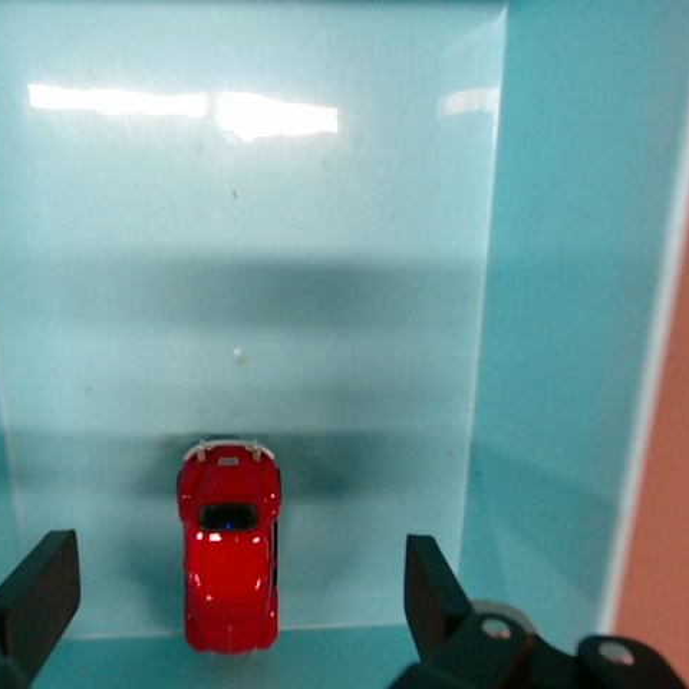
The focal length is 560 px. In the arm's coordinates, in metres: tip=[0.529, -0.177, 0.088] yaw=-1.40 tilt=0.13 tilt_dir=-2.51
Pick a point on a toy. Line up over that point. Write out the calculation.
Toy: pixel (227, 477)
Going straight down, the gripper lands at: (245, 425)
Error right in the picture ≈ -0.009 m
Error up in the picture ≈ -0.010 m
Picture right, in the arm's axes = (cos(yaw), sin(yaw)) = (cos(-1.40), sin(-1.40)) = (0.170, -0.985)
Picture up, in the arm's axes = (-sin(yaw), cos(yaw)) = (0.985, 0.170)
Move = error right × picture right + error up × picture up = -0.009 × (0.170, -0.985) + (-0.010) × (0.985, 0.170) = (-0.011, 0.007) m
New position = tip + move = (0.529, -0.177) + (-0.011, 0.007) = (0.518, -0.170) m
Length of the move = √((-0.011)² + 0.007²) = 0.013 m
Already lined up (within 0.02 m)? 0.013 < 0.02, so yes
